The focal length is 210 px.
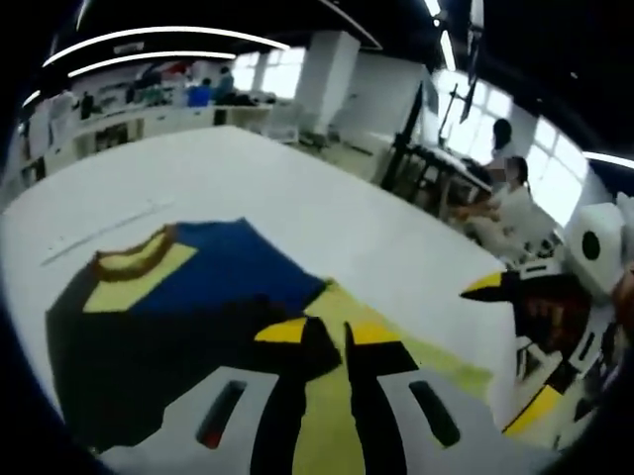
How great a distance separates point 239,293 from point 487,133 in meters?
4.439

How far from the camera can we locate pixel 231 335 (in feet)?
0.478

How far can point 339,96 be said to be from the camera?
3.599 metres

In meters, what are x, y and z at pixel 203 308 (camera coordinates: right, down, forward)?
(-0.108, 0.067, 0.157)

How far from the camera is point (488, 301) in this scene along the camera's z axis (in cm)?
15.7

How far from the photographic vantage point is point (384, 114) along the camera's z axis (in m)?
3.792

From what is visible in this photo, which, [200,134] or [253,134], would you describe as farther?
[253,134]

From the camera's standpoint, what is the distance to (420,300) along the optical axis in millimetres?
238

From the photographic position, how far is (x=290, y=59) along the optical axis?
3.719 m

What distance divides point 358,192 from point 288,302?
0.342 meters

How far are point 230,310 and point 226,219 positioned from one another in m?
0.155

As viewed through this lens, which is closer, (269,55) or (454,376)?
(454,376)

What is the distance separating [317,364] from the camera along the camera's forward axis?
0.485 feet

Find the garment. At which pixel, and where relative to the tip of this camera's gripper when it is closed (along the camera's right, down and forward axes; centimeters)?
(198, 287), offset (-12.0, 0.2, 4.8)

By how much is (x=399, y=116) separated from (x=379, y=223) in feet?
14.046

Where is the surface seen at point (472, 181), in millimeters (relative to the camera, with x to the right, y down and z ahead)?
(391, -136, 449)

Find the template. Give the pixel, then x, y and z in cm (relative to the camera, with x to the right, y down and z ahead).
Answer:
(416, 346), at (9.4, 11.7, 17.9)

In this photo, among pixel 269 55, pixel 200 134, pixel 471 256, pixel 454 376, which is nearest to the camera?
pixel 454 376

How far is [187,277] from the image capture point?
17.6 centimetres
